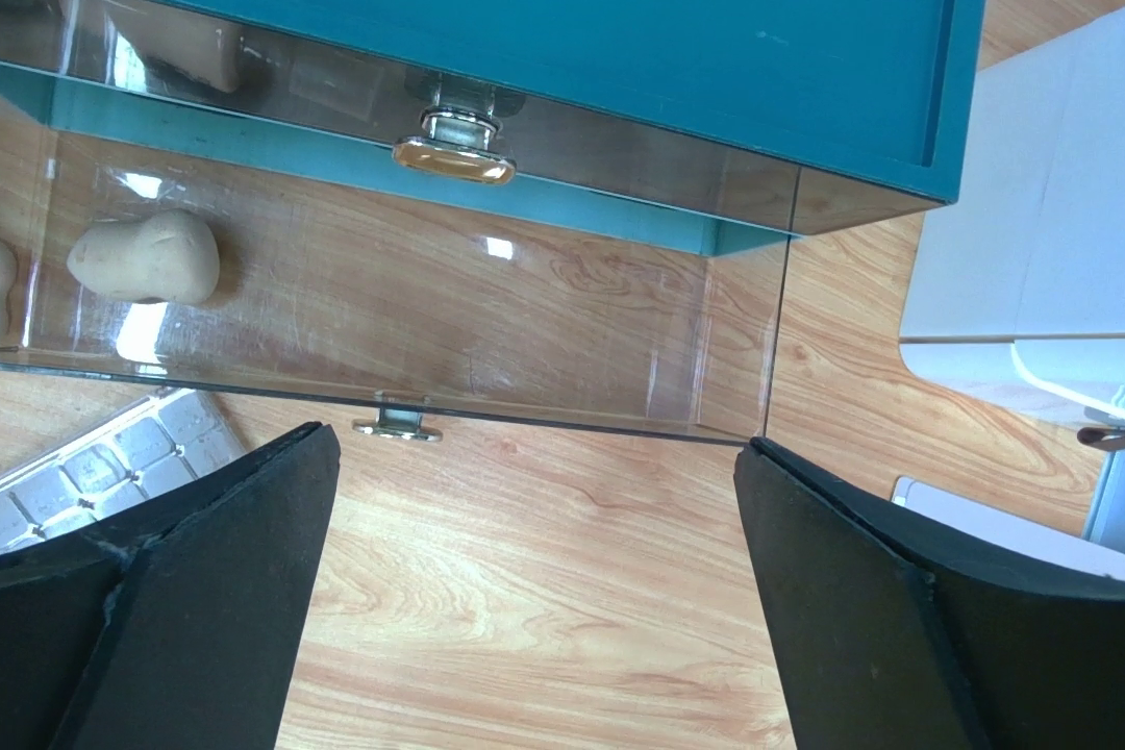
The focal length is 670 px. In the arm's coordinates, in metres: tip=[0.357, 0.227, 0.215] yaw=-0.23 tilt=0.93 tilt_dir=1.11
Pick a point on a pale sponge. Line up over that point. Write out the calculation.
Pale sponge: pixel (144, 261)
Spot straight below the gripper: (432, 412)
Error right in the picture: about -0.119 m
Error up in the picture: about 0.064 m
Picture right, in the arm's axes = (cos(yaw), sin(yaw)) = (cos(-0.23), sin(-0.23)) = (0.974, -0.228)
Picture up, in the arm's axes = (-sin(yaw), cos(yaw)) = (0.228, 0.974)
Move = error right * picture right + error up * picture up = -0.119 * (0.974, -0.228) + 0.064 * (0.228, 0.974) = (-0.101, 0.089) m
New position = tip + move = (0.357, 0.227) + (-0.101, 0.089) = (0.256, 0.316) m
Distance to move = sqrt((-0.101)^2 + 0.089^2) = 0.135 m
Lined up already (within 0.02 m)? 0.135 >= 0.02, so no
